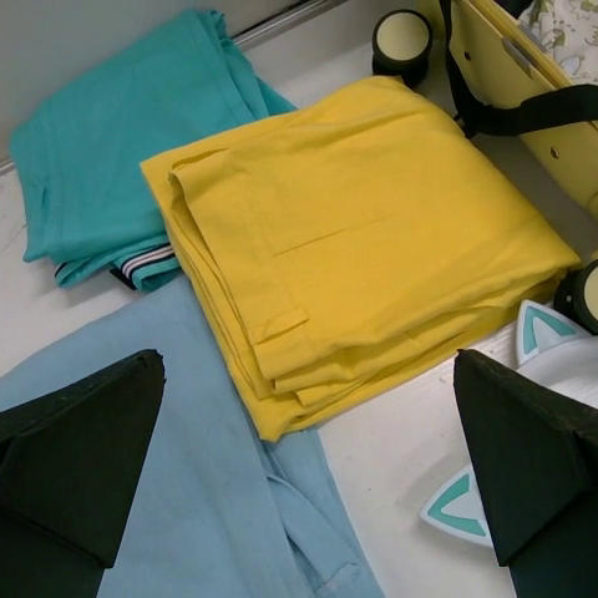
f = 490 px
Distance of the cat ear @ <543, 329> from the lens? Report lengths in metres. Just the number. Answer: 0.341
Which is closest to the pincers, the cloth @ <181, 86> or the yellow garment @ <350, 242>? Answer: yellow garment
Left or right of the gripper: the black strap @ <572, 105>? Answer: right
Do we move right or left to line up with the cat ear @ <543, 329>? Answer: right
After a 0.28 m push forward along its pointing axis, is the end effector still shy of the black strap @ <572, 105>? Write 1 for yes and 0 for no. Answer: 0
